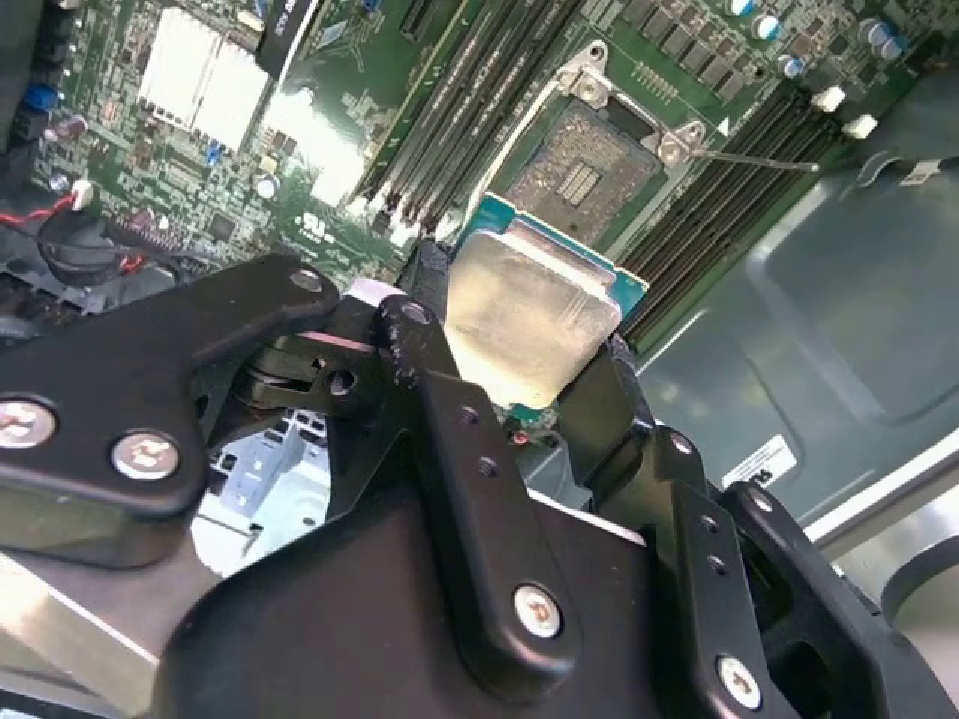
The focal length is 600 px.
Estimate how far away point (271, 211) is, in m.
0.28
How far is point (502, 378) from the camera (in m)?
0.15
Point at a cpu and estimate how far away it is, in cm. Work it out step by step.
Location: (532, 300)
Edge pixels: (448, 269), (594, 355)
Apparent size = sqrt((594 - 448)^2 + (355 - 269)^2) = 169 px
Real size: about 4.2 cm
Distance = focal length * real size / apparent size = 600 * 4.2 / 169 = 14.9 cm
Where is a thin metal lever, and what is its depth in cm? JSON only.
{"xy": [772, 162], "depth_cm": 25.9}
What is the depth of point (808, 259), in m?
0.26
